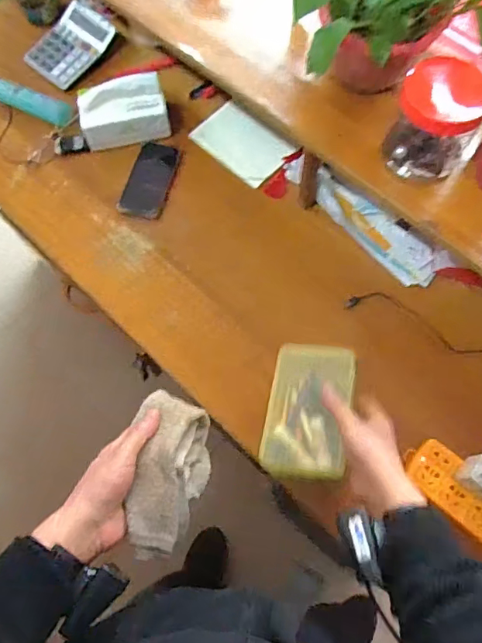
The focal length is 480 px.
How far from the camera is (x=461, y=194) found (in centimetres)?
66.2

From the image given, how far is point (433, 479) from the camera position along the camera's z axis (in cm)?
69.1

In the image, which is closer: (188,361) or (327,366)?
(327,366)

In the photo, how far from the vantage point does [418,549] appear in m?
0.453

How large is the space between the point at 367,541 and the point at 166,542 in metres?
0.212

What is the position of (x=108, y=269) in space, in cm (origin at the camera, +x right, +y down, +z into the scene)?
(-22.8, -9.0, 83.0)

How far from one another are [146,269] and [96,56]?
0.506 meters

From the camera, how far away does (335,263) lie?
2.676 ft

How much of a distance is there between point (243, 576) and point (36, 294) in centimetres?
133.8

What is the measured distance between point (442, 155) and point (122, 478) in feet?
1.801

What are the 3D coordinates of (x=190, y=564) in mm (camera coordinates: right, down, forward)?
(-145, 694, 1382)

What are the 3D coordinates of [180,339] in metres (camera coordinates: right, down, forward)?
(-0.098, 0.029, 0.779)

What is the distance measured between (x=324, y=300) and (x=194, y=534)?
3.052 feet

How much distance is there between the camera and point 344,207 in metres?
0.842

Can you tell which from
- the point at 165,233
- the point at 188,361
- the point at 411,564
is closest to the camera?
the point at 411,564

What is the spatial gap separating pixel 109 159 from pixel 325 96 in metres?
0.436

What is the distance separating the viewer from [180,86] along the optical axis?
3.159ft

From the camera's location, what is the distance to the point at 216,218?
0.867m

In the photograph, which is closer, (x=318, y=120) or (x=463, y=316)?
(x=318, y=120)

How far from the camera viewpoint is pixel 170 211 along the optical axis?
882 mm

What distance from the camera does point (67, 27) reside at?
39.80 inches

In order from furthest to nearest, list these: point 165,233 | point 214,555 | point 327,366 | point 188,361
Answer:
point 214,555 > point 165,233 > point 188,361 > point 327,366

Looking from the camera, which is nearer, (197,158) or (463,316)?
(463,316)
